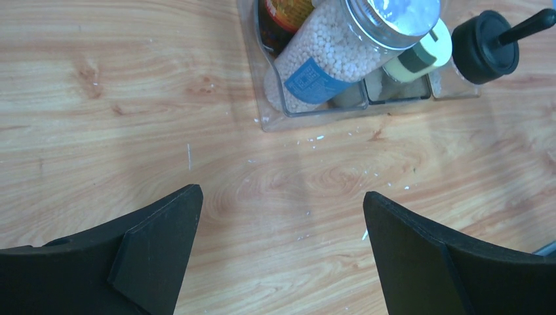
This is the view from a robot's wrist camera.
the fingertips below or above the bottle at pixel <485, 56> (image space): Below.
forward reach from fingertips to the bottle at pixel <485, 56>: 14 centimeters.
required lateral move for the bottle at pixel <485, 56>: Right.
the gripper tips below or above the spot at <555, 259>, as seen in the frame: Above.
